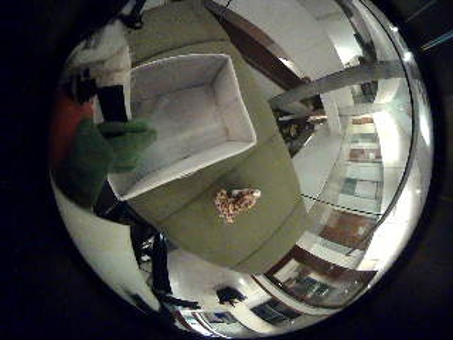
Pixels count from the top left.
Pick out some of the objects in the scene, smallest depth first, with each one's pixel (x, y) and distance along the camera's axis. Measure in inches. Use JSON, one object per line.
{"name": "giraffe plush toy", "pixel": [238, 201], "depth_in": 13.0}
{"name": "white fabric storage bin", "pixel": [196, 108], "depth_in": 13.0}

